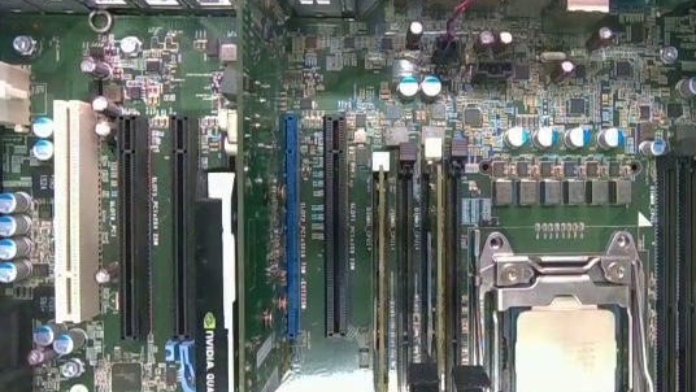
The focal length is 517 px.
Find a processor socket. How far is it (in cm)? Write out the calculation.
Pixel: (562, 351)
Edge pixels: (479, 336), (646, 331)
Size in the image = sqrt((646 - 479)**2 + (336 - 331)**2) = 167 px
Real size ~ 7.2 cm
Distance from the camera = focal length * real size / size in the image = 517 * 7.2 / 167 = 22.3 cm
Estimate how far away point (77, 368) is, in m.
0.21
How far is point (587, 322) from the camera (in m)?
0.22
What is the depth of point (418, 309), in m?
0.22
